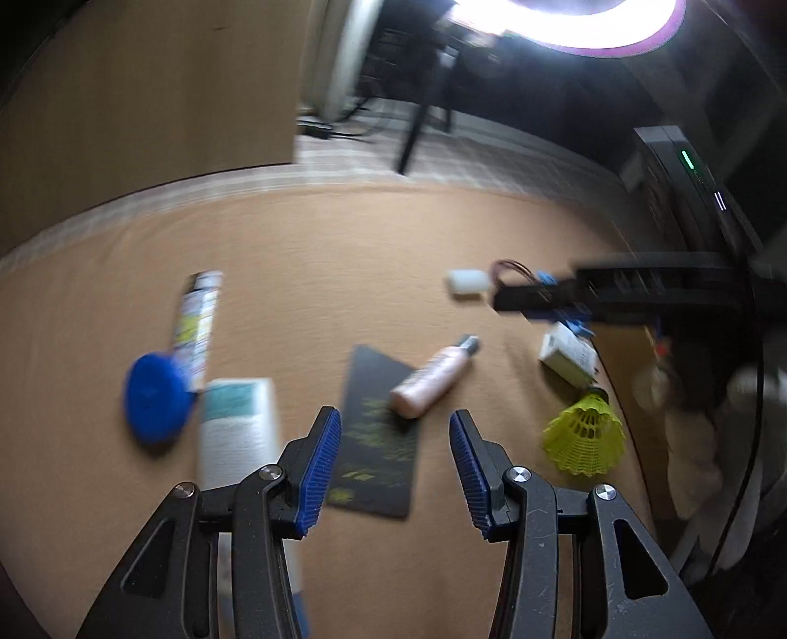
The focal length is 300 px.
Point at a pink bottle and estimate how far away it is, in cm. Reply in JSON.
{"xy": [433, 379], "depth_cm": 17.5}
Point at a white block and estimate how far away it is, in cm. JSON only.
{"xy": [468, 283], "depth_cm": 23.4}
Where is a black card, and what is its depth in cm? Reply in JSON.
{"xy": [379, 438], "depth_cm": 16.8}
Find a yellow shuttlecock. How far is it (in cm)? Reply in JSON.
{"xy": [583, 435], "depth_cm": 19.9}
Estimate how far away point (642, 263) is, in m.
0.091
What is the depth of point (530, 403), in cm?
20.7
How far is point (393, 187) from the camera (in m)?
0.276
